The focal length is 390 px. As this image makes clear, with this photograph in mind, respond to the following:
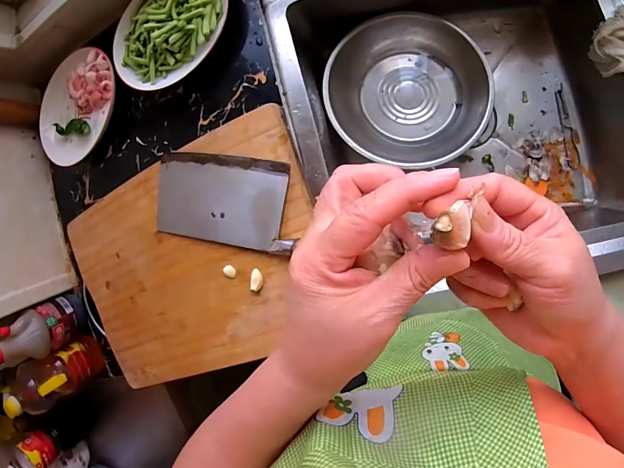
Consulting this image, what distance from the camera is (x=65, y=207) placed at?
602 millimetres

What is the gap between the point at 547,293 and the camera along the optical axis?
0.159 m

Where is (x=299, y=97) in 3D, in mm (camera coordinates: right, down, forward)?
(-20, -182, 495)

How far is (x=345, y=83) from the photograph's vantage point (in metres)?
0.633

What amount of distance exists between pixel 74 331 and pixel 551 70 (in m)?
0.989

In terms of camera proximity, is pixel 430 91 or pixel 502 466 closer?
pixel 502 466

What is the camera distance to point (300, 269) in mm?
181

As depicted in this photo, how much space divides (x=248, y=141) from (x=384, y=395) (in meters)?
0.348

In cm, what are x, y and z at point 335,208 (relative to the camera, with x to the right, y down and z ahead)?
(1.2, -1.3, 19.7)

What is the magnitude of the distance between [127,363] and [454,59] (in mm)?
765

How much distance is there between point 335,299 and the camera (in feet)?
0.585

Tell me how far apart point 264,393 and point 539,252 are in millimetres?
173

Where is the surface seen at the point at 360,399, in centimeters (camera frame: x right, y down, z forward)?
(3.5, 12.2, 26.7)

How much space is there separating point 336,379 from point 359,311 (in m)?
0.043

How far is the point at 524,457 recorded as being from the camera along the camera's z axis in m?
0.177

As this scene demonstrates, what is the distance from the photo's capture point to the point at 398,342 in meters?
0.384

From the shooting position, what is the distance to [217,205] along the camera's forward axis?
1.630ft

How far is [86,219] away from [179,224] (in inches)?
7.67

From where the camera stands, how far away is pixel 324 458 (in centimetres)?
18.7
